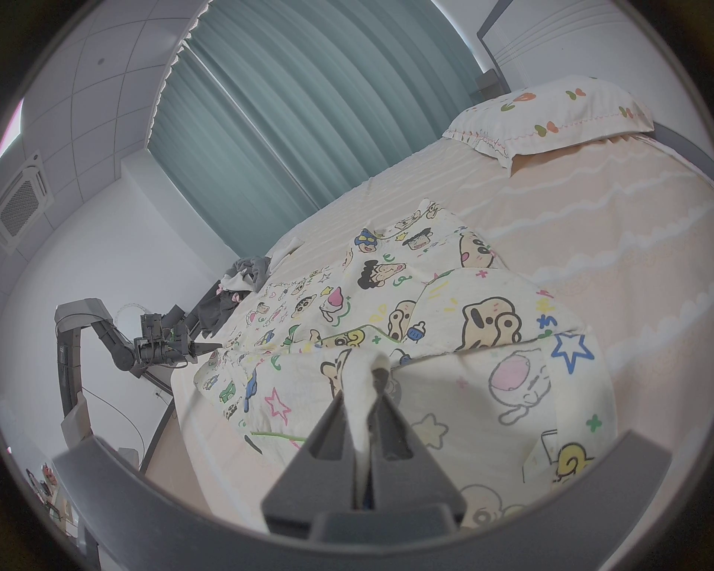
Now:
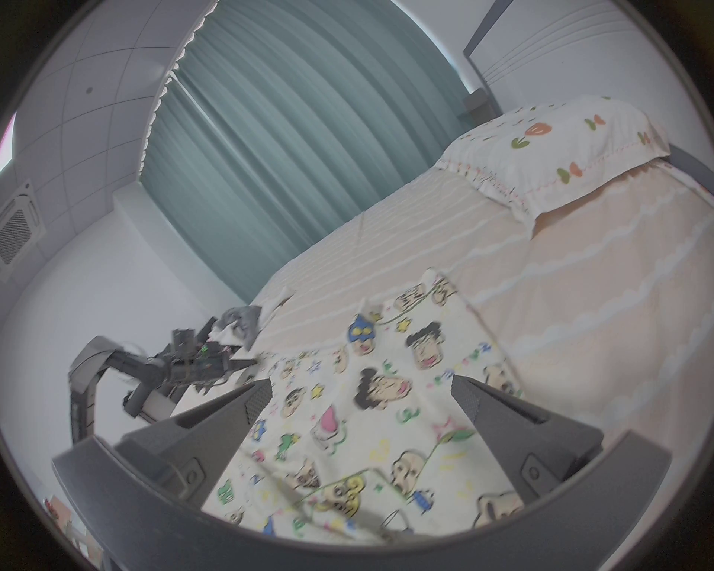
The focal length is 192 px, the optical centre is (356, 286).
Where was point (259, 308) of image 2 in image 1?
[269, 258]
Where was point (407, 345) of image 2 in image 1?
[404, 244]
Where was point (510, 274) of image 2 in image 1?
[488, 196]
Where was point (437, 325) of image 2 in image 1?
[429, 229]
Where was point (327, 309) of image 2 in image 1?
[335, 244]
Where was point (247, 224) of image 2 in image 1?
[257, 188]
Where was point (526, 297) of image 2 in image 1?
[498, 206]
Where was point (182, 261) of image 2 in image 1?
[190, 226]
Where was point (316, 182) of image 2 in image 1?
[327, 148]
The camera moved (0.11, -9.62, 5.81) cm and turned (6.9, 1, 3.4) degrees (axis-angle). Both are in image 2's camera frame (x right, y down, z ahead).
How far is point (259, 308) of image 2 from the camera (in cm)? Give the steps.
In image 1: (269, 258)
Lens distortion: too large to triangulate
Estimated depth ≈ 77.8 cm
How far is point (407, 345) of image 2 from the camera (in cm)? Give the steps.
In image 1: (404, 244)
Lens distortion: small
With the camera's turn undone = (404, 244) rotated by (-6.9, -1, -3.4) degrees = (398, 265)
Shift in y = 265 - 345 = -80 px
Pixels from centre = 265 - 286 = -21 px
Depth = (focal length × move down - pixels from centre × move ahead) / shift = (192 × (-9.62) - (-21) × 5.81) / (-80) = (-1847.04 - (-122.01)) / (-80) = -1725.03 / (-80) = 21.6 cm
